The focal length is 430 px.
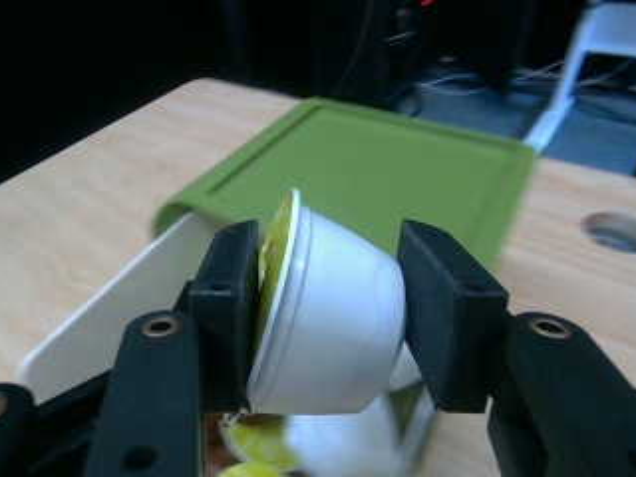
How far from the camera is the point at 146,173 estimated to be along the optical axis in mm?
449

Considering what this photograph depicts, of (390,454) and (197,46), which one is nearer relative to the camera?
(390,454)

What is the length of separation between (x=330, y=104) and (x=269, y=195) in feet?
0.315

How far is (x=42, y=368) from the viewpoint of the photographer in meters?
0.162

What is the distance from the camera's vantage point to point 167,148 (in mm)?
487

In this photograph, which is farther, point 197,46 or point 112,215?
point 197,46

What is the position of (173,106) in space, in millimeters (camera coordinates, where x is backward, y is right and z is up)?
(-570, -195, 179)

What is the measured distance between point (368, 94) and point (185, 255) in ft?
4.948

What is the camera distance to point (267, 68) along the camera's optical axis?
152.0 cm

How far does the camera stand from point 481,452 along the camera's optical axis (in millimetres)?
238

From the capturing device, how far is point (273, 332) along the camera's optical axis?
0.075 m

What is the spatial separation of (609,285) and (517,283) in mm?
62

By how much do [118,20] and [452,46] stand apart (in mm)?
1430

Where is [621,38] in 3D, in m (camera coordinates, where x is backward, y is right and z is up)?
(-1.464, 0.975, 0.646)

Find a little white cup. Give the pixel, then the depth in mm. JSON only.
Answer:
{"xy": [322, 311], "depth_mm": 78}

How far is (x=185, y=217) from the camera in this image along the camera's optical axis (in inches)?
8.12

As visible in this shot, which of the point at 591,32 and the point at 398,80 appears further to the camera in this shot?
the point at 398,80

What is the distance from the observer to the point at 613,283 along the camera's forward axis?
0.321 metres
